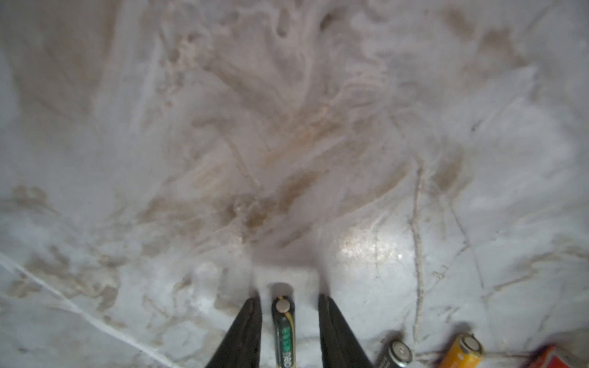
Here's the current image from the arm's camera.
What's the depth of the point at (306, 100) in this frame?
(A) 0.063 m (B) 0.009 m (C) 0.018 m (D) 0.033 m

(A)

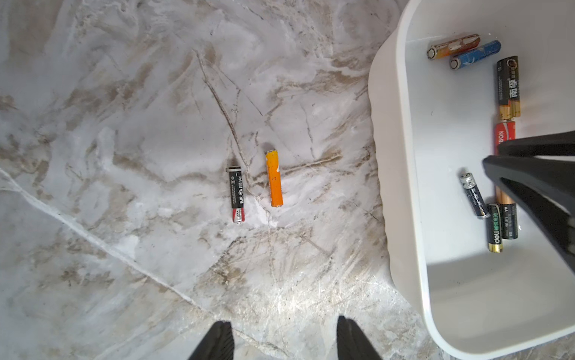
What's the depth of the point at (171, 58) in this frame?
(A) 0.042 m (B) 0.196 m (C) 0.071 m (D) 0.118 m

(B)

